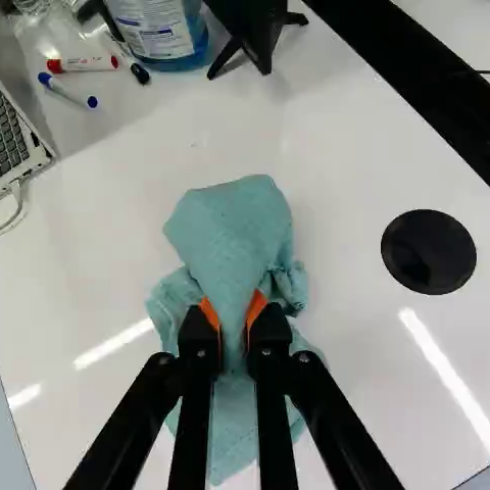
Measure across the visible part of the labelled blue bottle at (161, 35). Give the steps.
Physical size ≈ 11.0 cm
Edge pixels: (123, 35), (207, 35)
Apparent size = 207 - 123 = 84 px
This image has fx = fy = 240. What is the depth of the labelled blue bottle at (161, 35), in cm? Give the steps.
Distance = focal length · physical size / apparent size = 240 · 11.0 / 84 = 31.4 cm
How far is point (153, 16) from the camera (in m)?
0.277
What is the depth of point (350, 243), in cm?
26.6
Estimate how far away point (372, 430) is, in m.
0.229
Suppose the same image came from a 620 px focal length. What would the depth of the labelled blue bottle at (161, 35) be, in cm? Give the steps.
Distance = focal length · physical size / apparent size = 620 · 11.0 / 84 = 81.2 cm
